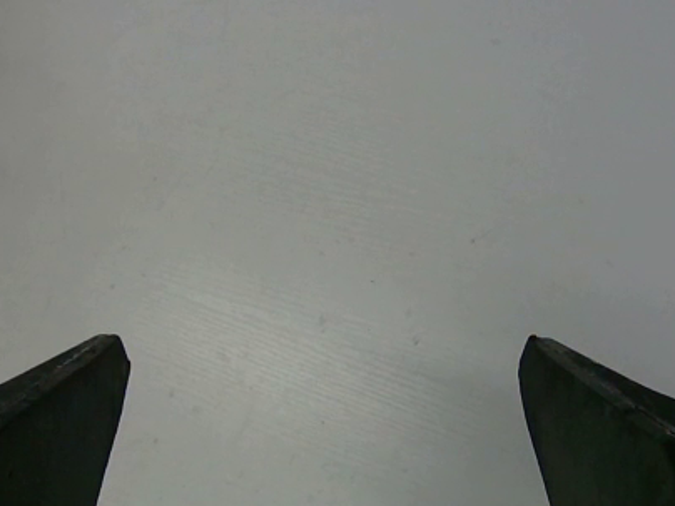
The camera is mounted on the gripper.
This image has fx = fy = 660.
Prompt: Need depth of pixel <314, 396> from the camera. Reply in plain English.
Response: About 0.354 meters from the camera.

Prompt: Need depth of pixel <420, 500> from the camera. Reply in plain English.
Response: About 0.330 meters from the camera.

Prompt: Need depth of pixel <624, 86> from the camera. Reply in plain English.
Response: About 0.409 meters from the camera.

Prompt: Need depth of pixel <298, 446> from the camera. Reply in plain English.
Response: About 0.345 meters from the camera.

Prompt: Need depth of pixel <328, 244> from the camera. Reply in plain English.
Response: About 0.386 meters from the camera.

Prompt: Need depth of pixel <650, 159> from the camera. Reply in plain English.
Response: About 0.389 meters from the camera.

